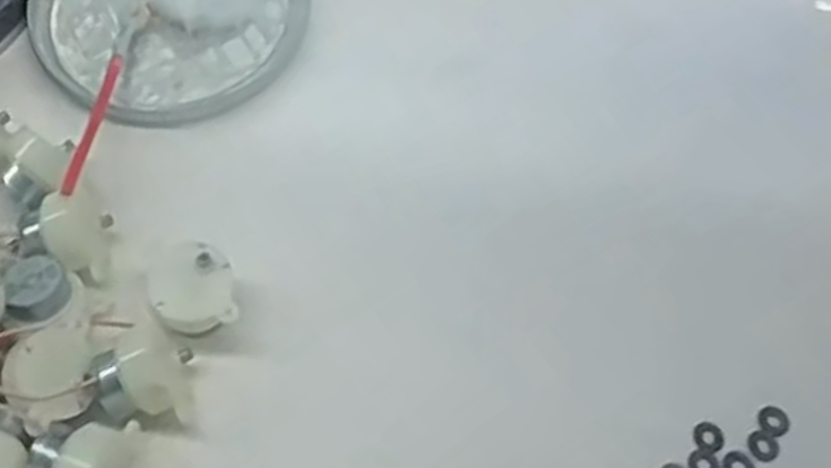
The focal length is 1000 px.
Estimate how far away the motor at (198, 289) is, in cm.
38.0
